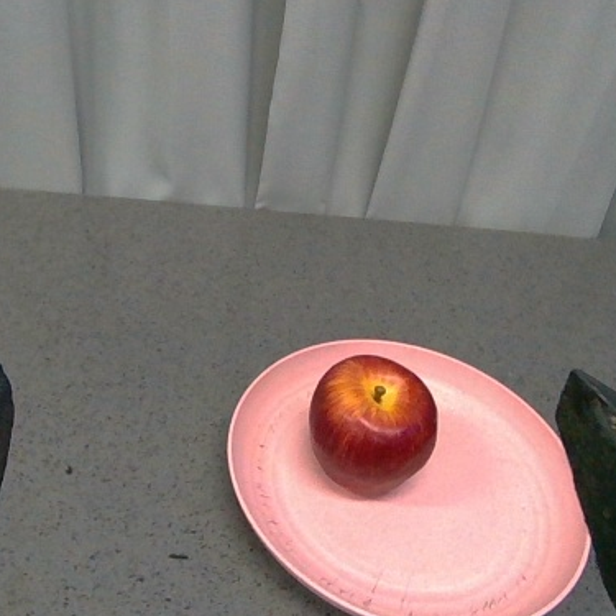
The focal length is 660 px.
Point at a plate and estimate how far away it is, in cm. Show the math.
Pixel: (473, 547)
Edge pixels: (238, 404), (579, 574)
Apparent size = sqrt((579 - 238)**2 + (574 - 404)**2) = 381 px
Real size ~ 22.3 cm
Distance = focal length * real size / apparent size = 660 * 22.3 / 381 = 38.6 cm
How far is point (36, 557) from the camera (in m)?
0.378
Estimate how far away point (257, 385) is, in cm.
46.7
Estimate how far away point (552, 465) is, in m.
0.431
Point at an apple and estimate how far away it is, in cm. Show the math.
Pixel: (372, 414)
Edge pixels: (341, 485), (401, 365)
Apparent size = sqrt((401 - 341)**2 + (485 - 365)**2) = 134 px
Real size ~ 8.4 cm
Distance = focal length * real size / apparent size = 660 * 8.4 / 134 = 41.4 cm
